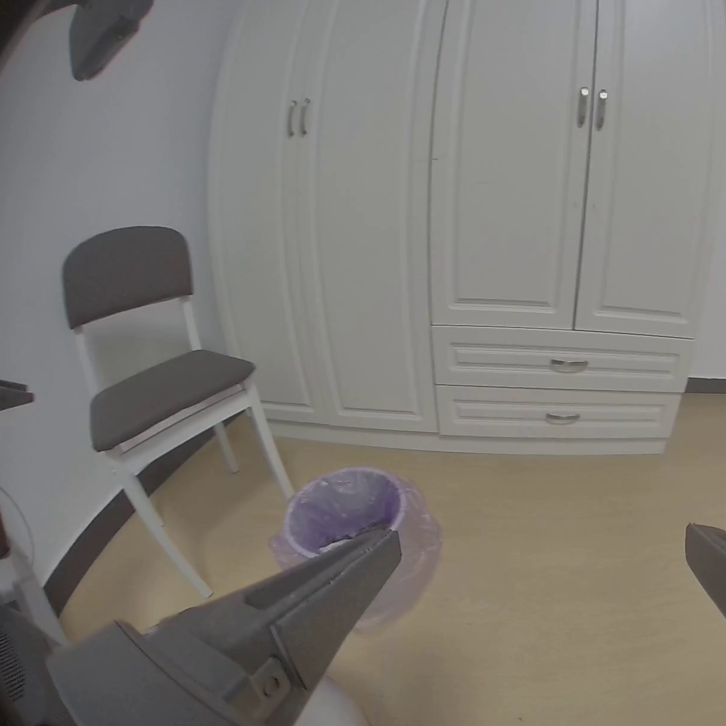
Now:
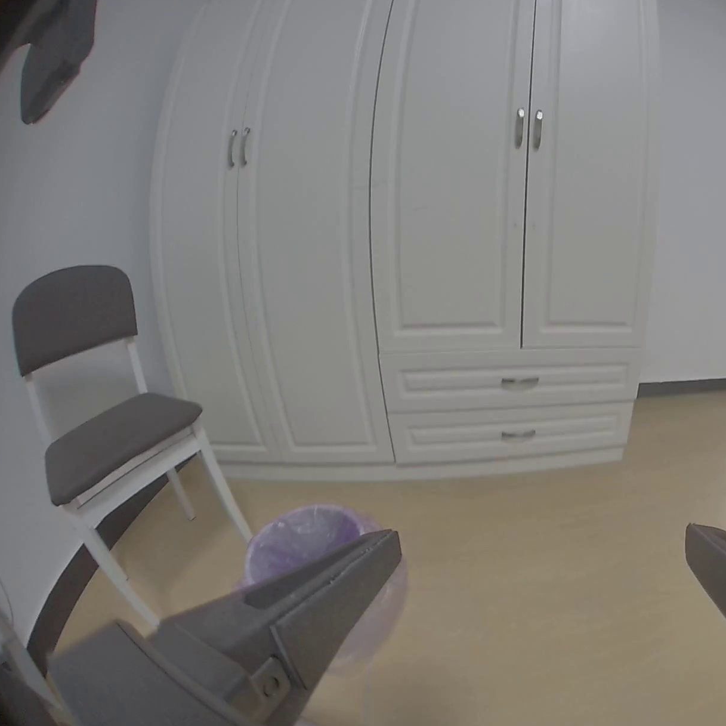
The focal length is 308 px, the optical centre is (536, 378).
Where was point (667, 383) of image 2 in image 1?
[717, 380]
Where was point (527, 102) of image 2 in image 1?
[591, 81]
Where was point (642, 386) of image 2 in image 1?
[691, 380]
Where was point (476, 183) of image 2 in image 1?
[537, 162]
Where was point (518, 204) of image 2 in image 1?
[579, 185]
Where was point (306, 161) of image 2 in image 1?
[368, 134]
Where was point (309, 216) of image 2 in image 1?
[369, 188]
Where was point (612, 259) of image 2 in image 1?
[672, 247]
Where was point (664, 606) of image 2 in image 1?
[689, 605]
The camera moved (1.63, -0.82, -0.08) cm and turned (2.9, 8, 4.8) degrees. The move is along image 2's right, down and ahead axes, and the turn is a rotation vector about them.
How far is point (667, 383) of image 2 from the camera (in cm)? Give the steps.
In image 1: (717, 380)
Lens distortion: too large to triangulate
Depth ~ 172.0 cm
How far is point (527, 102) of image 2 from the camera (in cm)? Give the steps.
In image 1: (591, 81)
Lens distortion: too large to triangulate
Depth ~ 64.2 cm
